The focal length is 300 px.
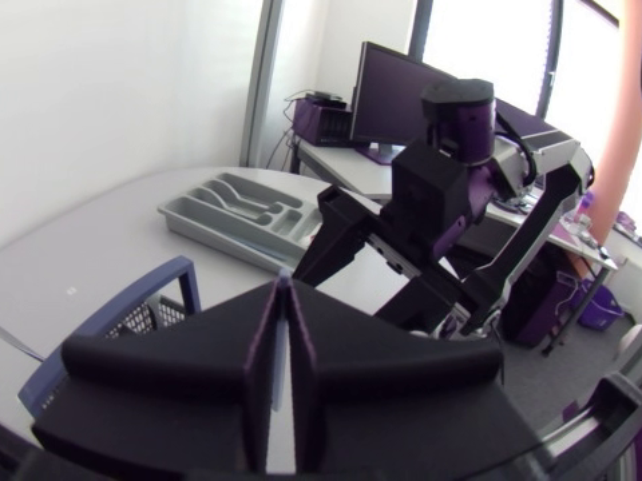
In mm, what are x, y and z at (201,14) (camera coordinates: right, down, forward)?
(-383, -765, 753)

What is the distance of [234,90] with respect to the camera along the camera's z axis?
115.4cm

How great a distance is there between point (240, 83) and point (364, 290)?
1.067 m

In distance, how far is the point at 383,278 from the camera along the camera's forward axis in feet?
2.182

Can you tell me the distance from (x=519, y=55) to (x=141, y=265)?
2648mm

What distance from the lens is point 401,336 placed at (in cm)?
5.6

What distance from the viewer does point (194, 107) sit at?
0.955m

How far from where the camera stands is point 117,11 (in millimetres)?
465

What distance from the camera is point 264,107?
0.949 metres

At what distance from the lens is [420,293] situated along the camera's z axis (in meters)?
0.183

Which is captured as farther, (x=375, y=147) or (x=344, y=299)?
(x=375, y=147)

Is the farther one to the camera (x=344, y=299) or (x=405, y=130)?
(x=405, y=130)

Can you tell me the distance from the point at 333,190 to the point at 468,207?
112mm

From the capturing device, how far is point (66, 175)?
1.801 feet

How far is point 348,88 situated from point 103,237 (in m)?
2.017

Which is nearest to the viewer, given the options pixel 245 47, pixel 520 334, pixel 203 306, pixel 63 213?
pixel 203 306

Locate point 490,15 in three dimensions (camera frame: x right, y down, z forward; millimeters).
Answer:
(1375, -1649, 1565)
